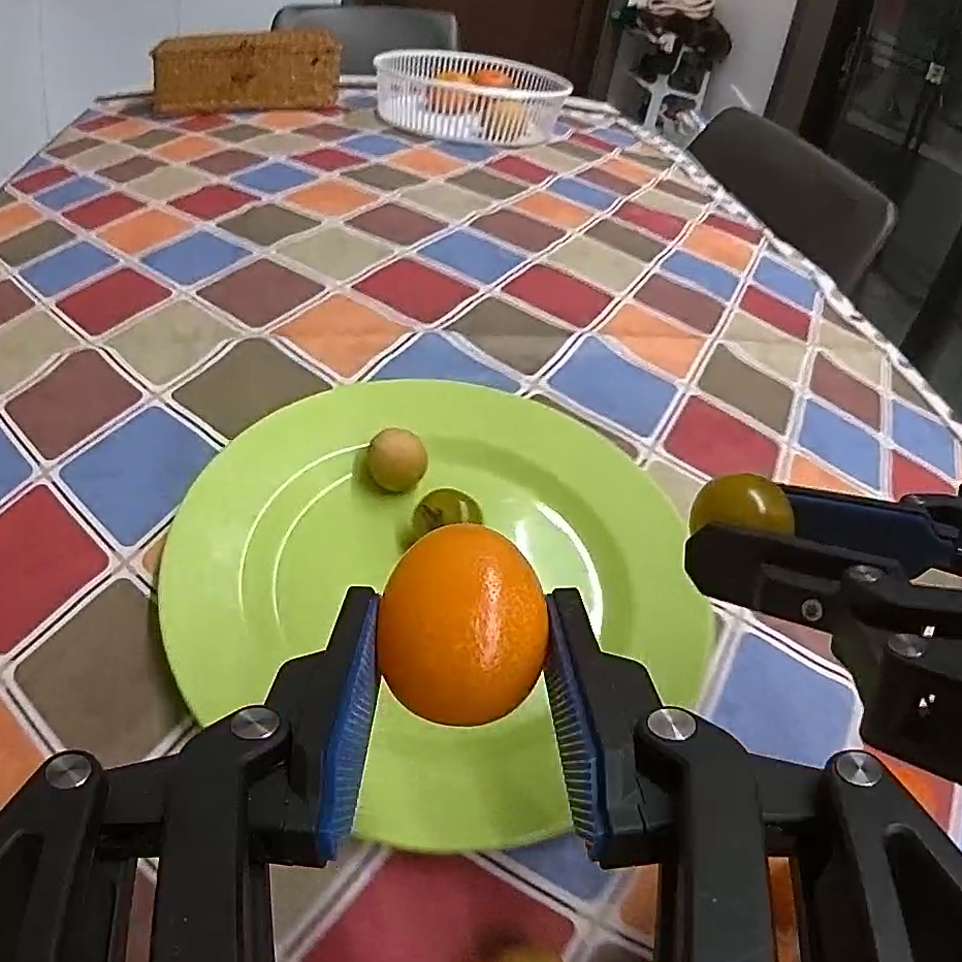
Wider than 6 centimetres? I mean the large orange at (459, 616). Write 1 for yes and 0 for no. 0
In the actual world, the wicker box at (230, 71) is how far from the green plate at (282, 523) (centimetres)? Round it. 70
Between the white basket at (466, 113) and the large orange at (459, 616), what's the distance (centimetres)? Round it. 70
